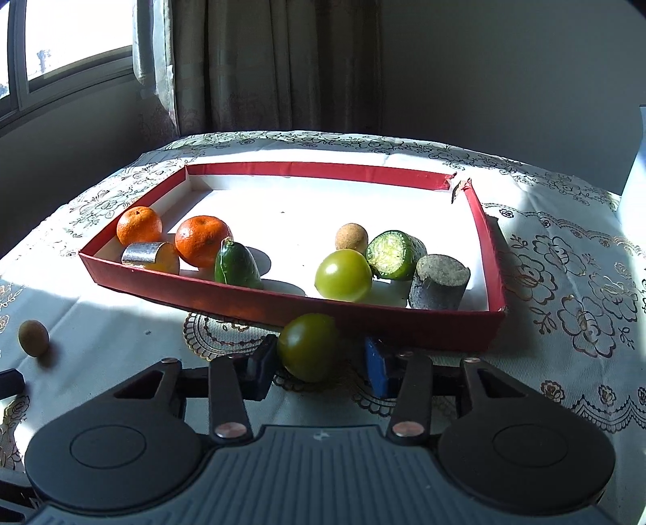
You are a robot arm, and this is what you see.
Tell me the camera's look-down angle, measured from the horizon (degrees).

38

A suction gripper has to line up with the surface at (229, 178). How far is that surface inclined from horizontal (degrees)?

66

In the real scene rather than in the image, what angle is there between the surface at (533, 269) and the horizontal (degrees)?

0

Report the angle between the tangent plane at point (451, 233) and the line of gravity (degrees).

85

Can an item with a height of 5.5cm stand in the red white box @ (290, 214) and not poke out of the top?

no

